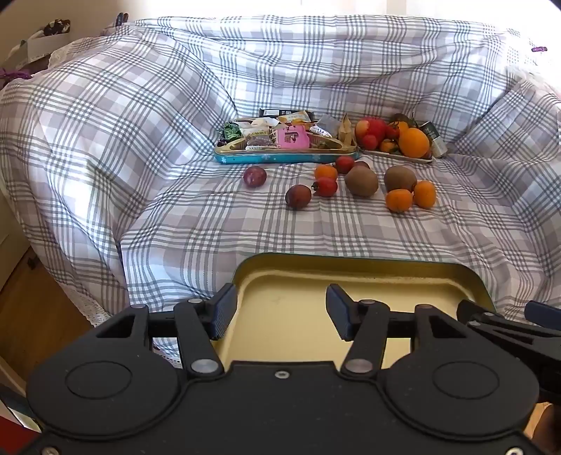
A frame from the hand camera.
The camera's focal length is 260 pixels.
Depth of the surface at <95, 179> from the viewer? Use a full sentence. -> From where the picture was taken, the surface at <95, 179> is about 0.324m away.
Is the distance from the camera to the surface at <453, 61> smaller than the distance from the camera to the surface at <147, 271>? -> no
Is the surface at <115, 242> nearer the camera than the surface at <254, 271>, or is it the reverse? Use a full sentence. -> Weighing the surface at <115, 242> against the surface at <254, 271> for camera distance, the nearer is the surface at <254, 271>.
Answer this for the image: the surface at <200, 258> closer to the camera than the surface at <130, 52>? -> yes
